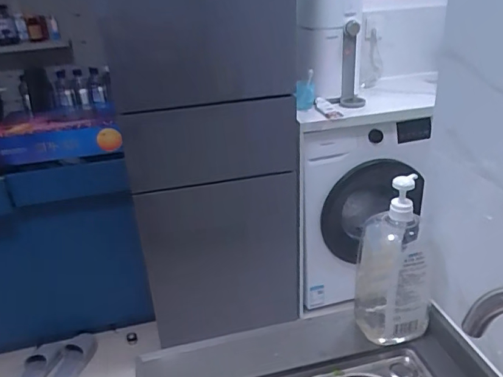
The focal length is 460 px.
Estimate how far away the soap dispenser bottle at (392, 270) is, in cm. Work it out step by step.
Opposite edges: (393, 179), (392, 345)
Physical size ≈ 27.7 cm
Apparent size = √((393 - 392)² + (345 - 179)²) = 166 px
Depth = focal length · physical size / apparent size = 460 · 27.7 / 166 = 76.8 cm
